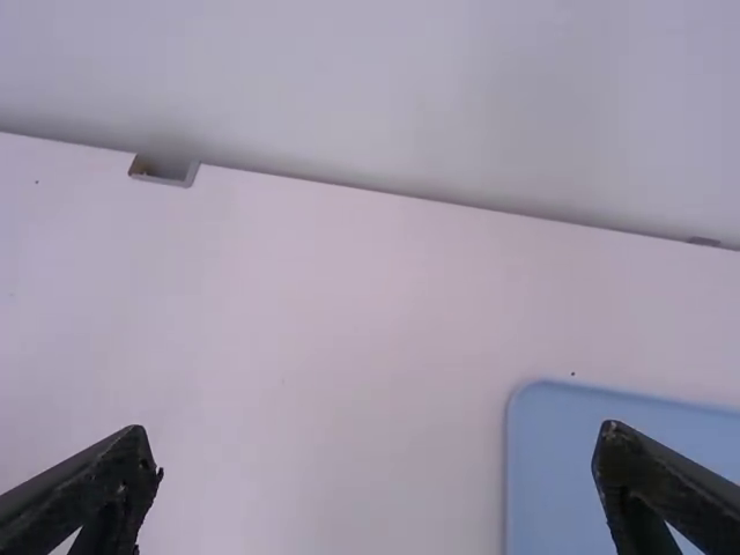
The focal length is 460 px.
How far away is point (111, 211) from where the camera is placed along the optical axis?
0.43 metres

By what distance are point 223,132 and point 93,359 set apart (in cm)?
24.2

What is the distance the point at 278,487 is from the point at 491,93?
0.35 m

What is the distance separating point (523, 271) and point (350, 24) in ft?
0.86

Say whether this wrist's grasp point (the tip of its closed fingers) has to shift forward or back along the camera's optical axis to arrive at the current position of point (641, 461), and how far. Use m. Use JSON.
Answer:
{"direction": "back", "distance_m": 0.017}

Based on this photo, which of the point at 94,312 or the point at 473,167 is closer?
the point at 94,312

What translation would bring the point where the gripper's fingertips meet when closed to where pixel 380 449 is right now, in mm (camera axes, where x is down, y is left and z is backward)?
(95, -7, -258)

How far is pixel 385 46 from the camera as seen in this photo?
0.35m

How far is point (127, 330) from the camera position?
377 millimetres

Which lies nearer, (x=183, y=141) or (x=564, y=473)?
(x=564, y=473)

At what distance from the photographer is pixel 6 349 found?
1.183ft

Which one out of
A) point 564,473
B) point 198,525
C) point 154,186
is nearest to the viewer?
point 198,525

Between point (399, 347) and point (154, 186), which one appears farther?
point (154, 186)

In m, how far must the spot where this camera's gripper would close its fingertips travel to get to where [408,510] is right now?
0.28

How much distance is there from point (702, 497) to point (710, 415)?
0.41 metres

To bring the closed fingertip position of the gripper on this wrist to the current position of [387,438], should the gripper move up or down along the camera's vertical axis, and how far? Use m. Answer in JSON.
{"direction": "down", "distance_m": 0.088}

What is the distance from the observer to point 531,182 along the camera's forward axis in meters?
0.46

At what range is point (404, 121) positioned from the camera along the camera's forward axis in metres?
0.41

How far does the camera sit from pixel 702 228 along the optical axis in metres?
0.48

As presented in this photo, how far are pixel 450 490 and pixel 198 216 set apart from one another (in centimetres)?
32.8

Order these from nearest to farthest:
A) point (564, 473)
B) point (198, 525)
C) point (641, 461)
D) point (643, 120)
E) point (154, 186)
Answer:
1. point (641, 461)
2. point (198, 525)
3. point (564, 473)
4. point (643, 120)
5. point (154, 186)

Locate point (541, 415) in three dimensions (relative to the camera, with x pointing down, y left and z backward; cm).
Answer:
(10.9, -14.0, -37.2)

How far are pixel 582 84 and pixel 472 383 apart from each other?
0.26 metres

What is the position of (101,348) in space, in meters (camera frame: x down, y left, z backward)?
(0.054, 0.221, -0.368)

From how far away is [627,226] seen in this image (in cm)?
49.2

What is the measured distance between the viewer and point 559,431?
368 millimetres

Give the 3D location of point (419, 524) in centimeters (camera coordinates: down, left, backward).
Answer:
(17.8, -3.5, -33.2)
